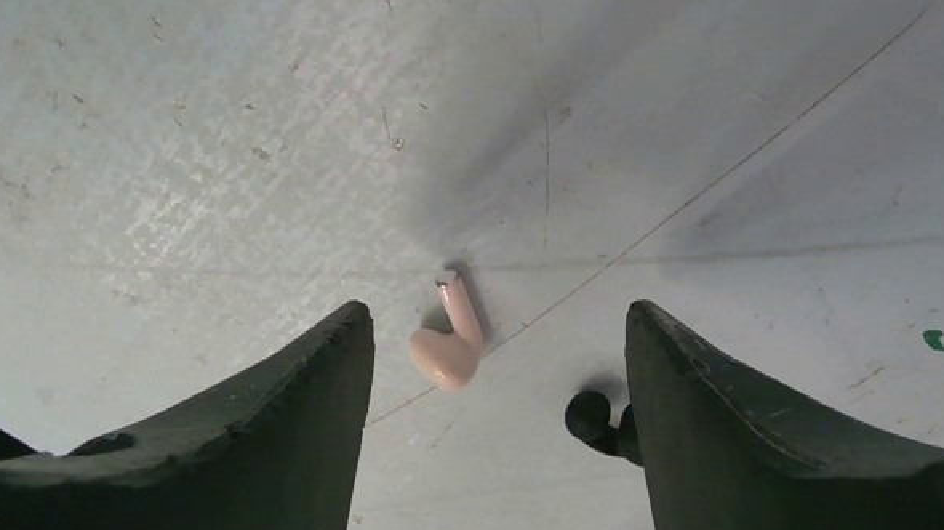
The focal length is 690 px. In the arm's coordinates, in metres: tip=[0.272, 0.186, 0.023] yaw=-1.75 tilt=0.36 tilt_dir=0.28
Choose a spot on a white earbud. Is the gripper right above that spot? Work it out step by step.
White earbud: at (448, 353)
Where the gripper would land: (508, 266)
Gap right in the image ≈ -0.014 m
Gap up in the image ≈ -0.023 m
Image right, in the arm's axes = (cos(yaw), sin(yaw)) = (cos(-1.75), sin(-1.75)) = (-0.178, -0.984)
Image up, in the arm's axes = (-sin(yaw), cos(yaw)) = (0.984, -0.178)
Move = gap right × image right + gap up × image up = -0.014 × (-0.178, -0.984) + (-0.023) × (0.984, -0.178) = (-0.020, 0.018) m
Target = tip + move = (0.272, 0.186) + (-0.020, 0.018) = (0.252, 0.204) m
Length of the move = √((-0.020)² + 0.018²) = 0.027 m
Lined up (within 0.02 m)? 0.027 ≥ 0.02, so no
